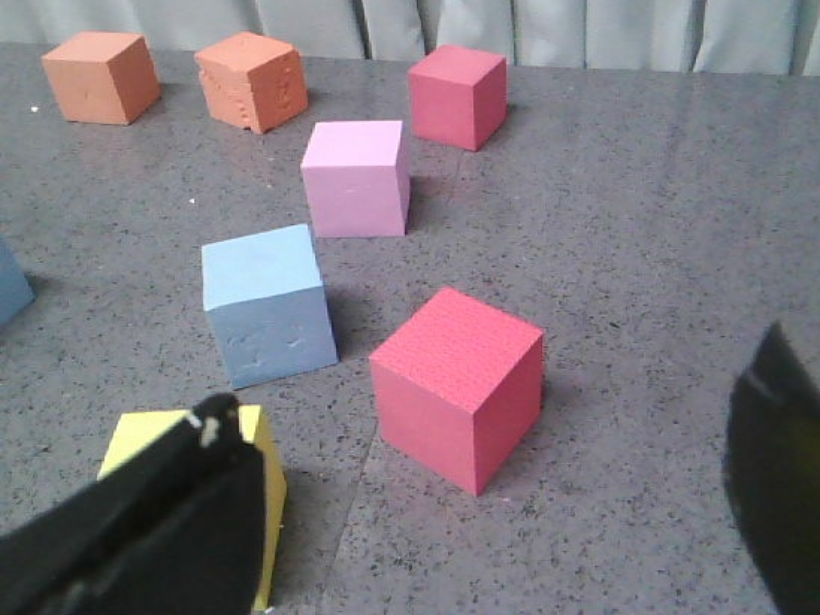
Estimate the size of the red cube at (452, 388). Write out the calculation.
Physical span: about 8.5 cm
Opposite edges: (410, 456), (501, 310)
Span in the image = sqrt((501 - 410)^2 + (456 - 310)^2) = 172 px
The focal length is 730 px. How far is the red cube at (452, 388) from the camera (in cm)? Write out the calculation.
Depth = focal length * physical span / span in the image = 730 * 8.5 / 172 = 36.1 cm
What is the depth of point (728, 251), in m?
0.49
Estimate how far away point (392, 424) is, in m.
0.36
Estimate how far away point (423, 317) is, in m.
0.36
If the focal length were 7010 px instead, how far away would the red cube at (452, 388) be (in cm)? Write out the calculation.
Depth = focal length * physical span / span in the image = 7010 * 8.5 / 172 = 346.4 cm
